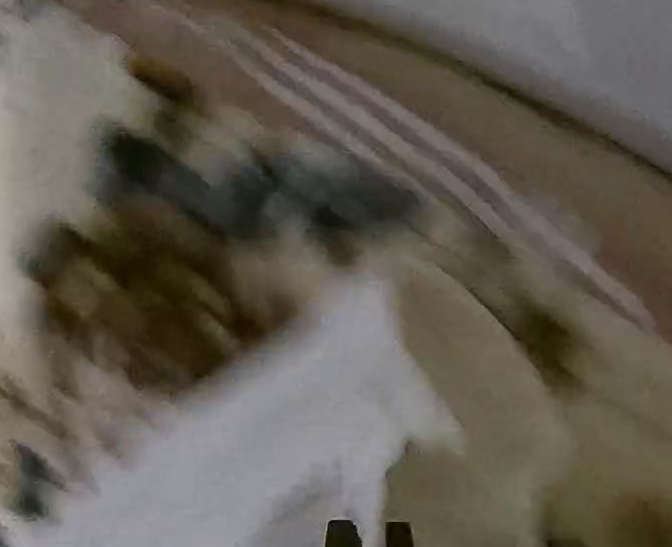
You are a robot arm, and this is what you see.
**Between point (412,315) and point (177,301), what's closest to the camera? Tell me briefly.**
It looks like point (412,315) is nearer.

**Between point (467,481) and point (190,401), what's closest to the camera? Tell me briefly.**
It looks like point (467,481) is nearer.

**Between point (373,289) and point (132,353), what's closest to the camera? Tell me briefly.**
It looks like point (373,289) is nearer.

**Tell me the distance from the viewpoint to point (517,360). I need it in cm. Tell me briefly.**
It's roughly 15.7 cm from the lens.

